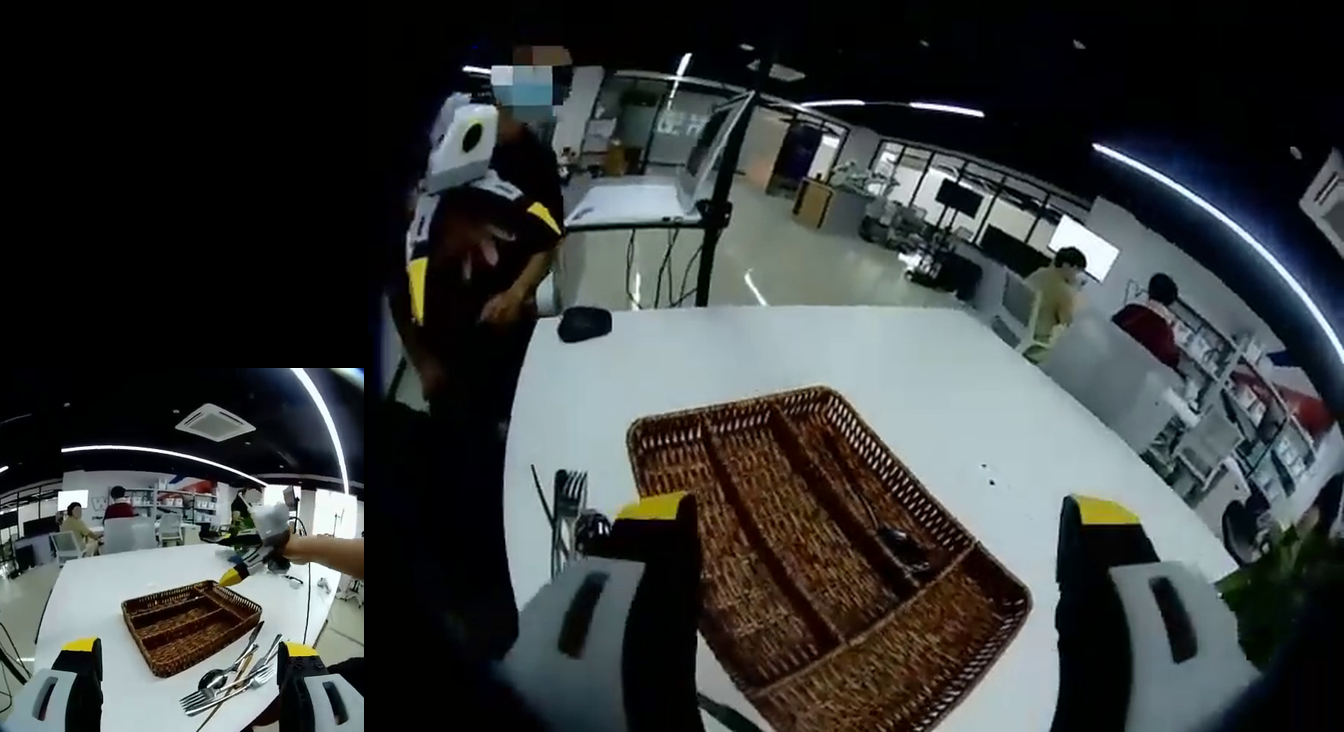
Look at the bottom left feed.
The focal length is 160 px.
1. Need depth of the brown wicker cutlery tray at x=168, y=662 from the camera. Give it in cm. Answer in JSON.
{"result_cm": 23.5}
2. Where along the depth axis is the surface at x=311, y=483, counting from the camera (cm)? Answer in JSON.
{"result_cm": 338.8}
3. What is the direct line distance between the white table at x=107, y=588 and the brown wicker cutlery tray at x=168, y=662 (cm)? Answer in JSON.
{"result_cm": 46.0}
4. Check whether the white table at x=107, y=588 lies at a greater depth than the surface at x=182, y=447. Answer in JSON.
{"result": false}
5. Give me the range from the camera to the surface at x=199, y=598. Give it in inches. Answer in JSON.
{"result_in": 18.9}
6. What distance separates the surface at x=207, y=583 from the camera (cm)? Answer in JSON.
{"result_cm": 59.0}
